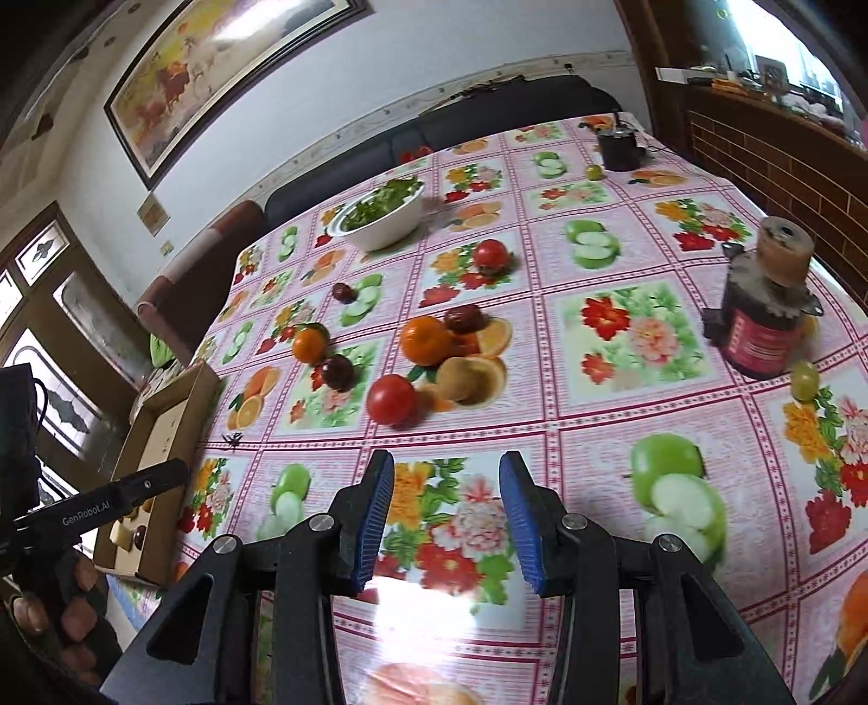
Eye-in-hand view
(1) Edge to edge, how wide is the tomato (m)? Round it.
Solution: 0.04 m
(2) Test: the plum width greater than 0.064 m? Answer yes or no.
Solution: No
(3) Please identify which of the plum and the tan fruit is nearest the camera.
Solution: The tan fruit
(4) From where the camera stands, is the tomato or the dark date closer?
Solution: The tomato
